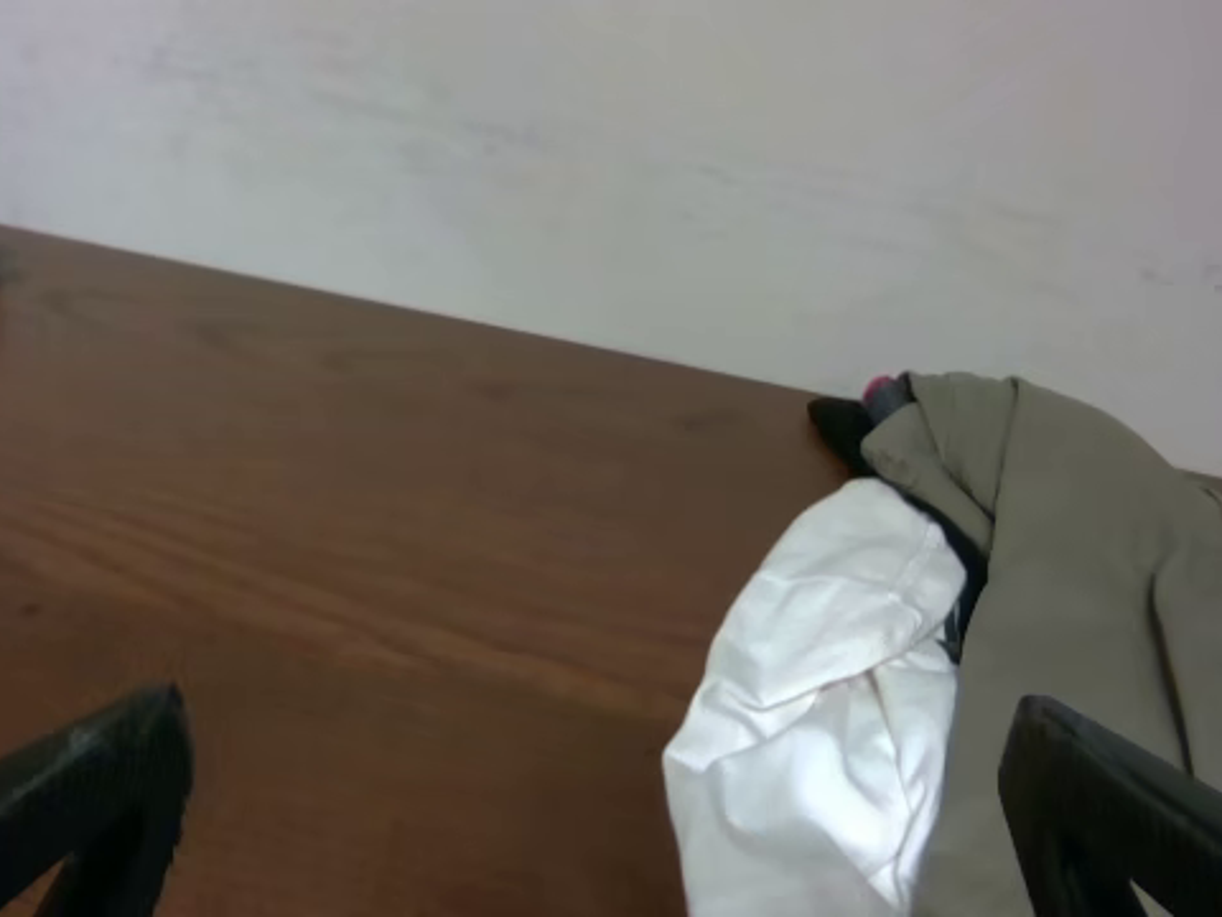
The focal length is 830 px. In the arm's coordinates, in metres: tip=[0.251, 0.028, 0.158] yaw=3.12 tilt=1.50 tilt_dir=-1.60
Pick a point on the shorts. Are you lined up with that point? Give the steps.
Shorts: pixel (1177, 635)
Spot straight below the gripper: below the picture
Gap right in the picture ≈ 0.251 m
Gap up in the picture ≈ 0.194 m
Picture right, in the arm's axes = (cos(yaw), sin(yaw)) = (cos(3.12), sin(3.12)) = (-1.000, 0.022)
Picture up, in the arm's axes = (-sin(yaw), cos(yaw)) = (-0.022, -1.000)
Move = gap right · picture right + gap up · picture up = 0.251 · (-1.000, 0.022) + 0.194 · (-0.022, -1.000) = (-0.255, -0.188) m
Target = tip + move = (0.251, 0.028) + (-0.255, -0.188) = (-0.004, -0.160) m
Distance to move = √((-0.255)² + (-0.188)²) = 0.317 m
Lined up (within 0.02 m)? 0.317 ≥ 0.02, so no
